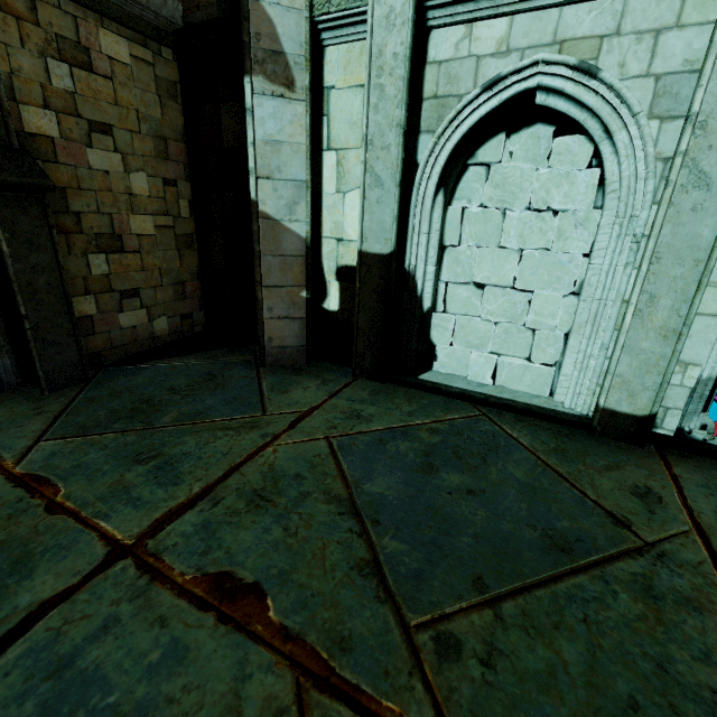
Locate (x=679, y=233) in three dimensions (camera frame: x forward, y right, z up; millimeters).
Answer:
(3629, 3249, 1264)

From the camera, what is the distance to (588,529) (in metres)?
3.09

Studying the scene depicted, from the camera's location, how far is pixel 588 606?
96.5 inches

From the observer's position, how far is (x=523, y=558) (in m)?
2.79

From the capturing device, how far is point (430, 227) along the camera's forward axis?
522 cm

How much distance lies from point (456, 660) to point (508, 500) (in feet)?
5.21

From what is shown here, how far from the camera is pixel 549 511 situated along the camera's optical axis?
327 centimetres

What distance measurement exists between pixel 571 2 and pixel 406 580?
571cm

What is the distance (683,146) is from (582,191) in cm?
105

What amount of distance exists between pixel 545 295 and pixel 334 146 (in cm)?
370

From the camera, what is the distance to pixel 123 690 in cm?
190

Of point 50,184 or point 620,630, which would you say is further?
point 50,184

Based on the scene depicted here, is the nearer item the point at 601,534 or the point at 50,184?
the point at 601,534

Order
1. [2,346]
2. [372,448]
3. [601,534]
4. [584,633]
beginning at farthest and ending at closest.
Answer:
[2,346] → [372,448] → [601,534] → [584,633]

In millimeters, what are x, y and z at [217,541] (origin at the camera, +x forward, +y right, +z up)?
(2795, -1096, -1428)

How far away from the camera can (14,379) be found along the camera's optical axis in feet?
16.4

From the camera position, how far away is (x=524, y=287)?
501cm

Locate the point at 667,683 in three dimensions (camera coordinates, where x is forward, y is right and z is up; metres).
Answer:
(2.04, 1.76, -1.86)

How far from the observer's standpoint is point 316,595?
244 centimetres

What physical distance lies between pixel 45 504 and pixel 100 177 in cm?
460

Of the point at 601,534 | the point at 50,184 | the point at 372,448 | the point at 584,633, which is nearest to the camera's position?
the point at 584,633

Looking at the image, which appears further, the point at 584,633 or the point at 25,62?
the point at 25,62

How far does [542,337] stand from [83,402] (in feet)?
20.7
